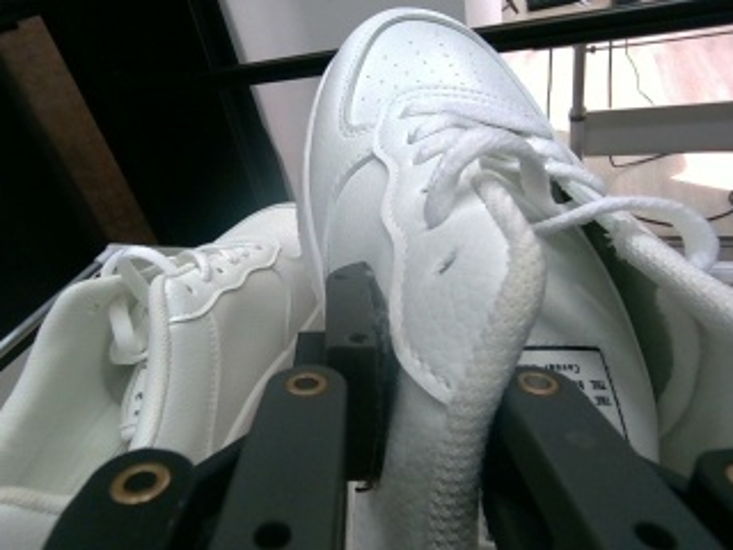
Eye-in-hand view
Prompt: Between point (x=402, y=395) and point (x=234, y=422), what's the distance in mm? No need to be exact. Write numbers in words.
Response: one hundred fifty-five millimetres

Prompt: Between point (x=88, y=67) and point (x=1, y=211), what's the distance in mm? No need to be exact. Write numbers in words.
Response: four hundred thirteen millimetres

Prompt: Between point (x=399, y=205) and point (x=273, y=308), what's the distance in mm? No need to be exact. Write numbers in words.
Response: one hundred fifty-nine millimetres

